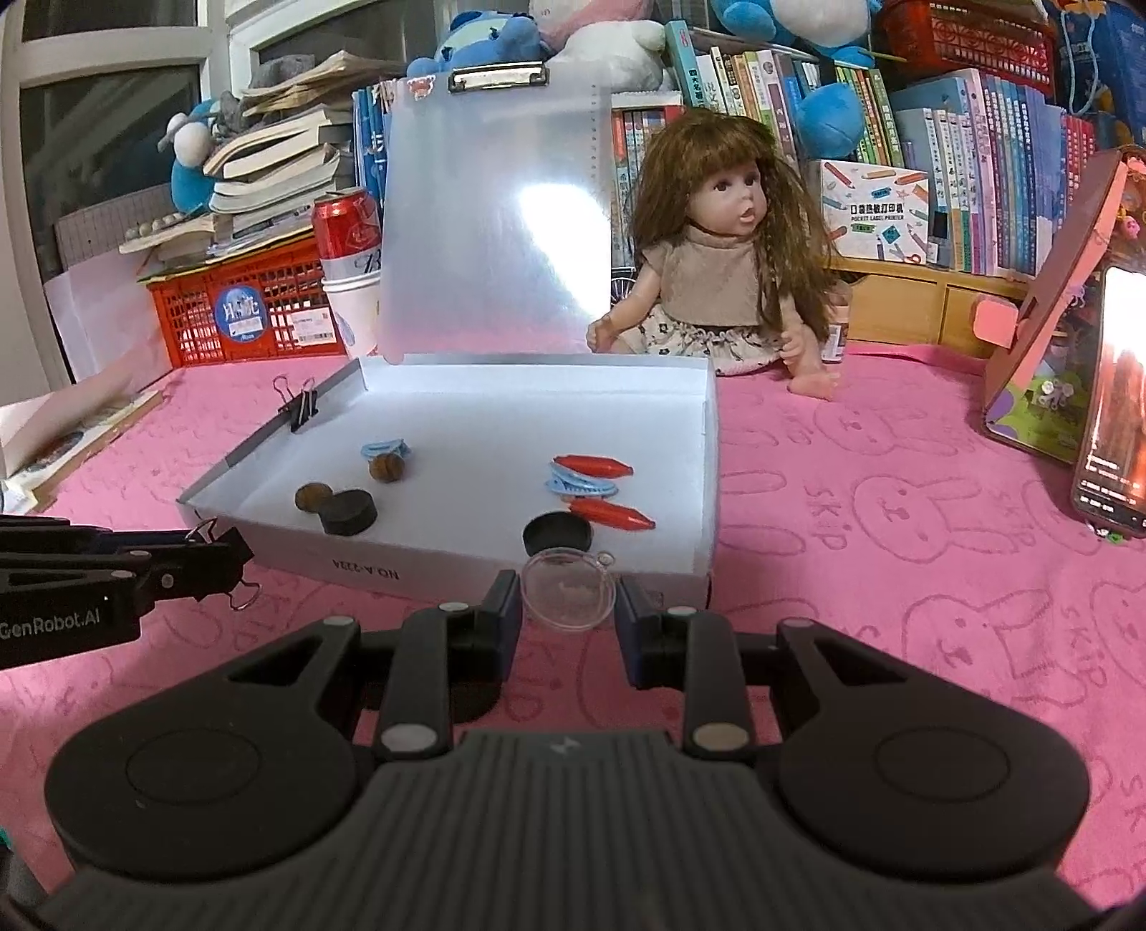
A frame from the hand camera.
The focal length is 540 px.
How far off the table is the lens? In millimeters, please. 177
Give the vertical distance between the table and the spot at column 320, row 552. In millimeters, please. 24
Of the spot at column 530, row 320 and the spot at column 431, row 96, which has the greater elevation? spot at column 431, row 96
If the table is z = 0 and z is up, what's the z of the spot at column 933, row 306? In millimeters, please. 56
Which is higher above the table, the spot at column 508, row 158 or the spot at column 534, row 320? spot at column 508, row 158
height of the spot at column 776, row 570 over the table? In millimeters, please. 0
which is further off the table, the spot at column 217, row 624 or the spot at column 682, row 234 spot at column 682, row 234
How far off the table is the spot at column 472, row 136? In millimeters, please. 217
